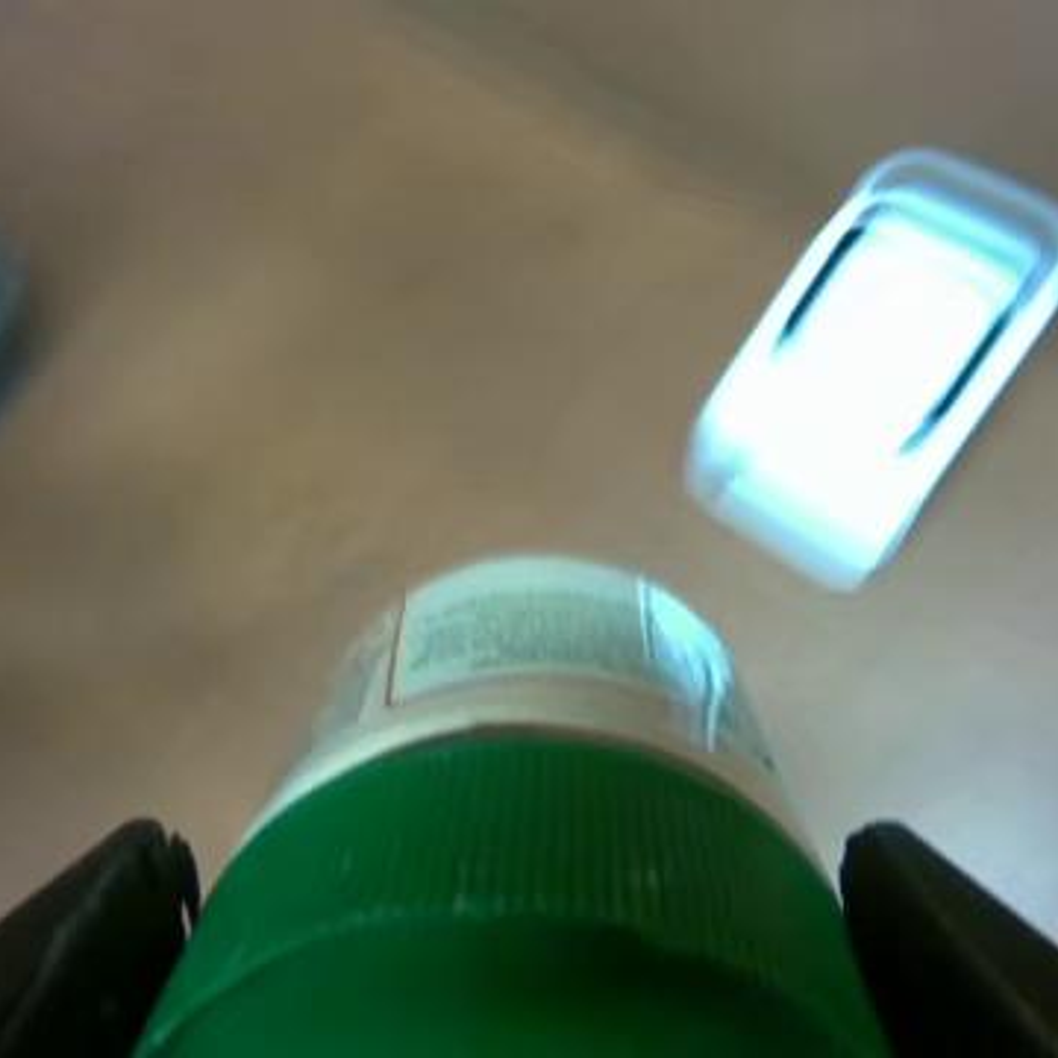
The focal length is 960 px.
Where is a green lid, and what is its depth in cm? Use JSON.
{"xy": [524, 894], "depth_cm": 6.9}
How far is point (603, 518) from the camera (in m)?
0.44
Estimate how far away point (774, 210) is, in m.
0.48
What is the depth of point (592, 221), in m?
0.51
